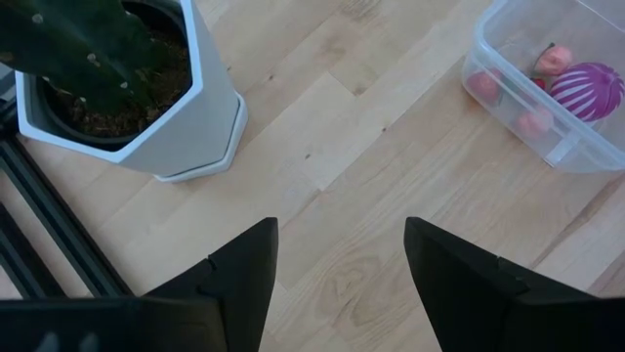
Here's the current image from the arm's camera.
**Question:** Which of the image's two halves, right or left, should you print if you want the part of the white hexagonal pot @ (183,150) out of the print?
a) right b) left
**Answer:** a

**Question:** Suppose a detector swapped the horizontal pixel positions of the strawberry @ (482,86) and the purple striped ball @ (589,87), with x growing rightward. Would the x-value it gives the purple striped ball @ (589,87) be too large or too small?
a) too small b) too large
**Answer:** a

**Question:** If the purple striped ball @ (589,87) is struck on the side facing away from the strawberry @ (482,86), which way does it get knocked from the camera's view, right or left?
a) right b) left
**Answer:** b

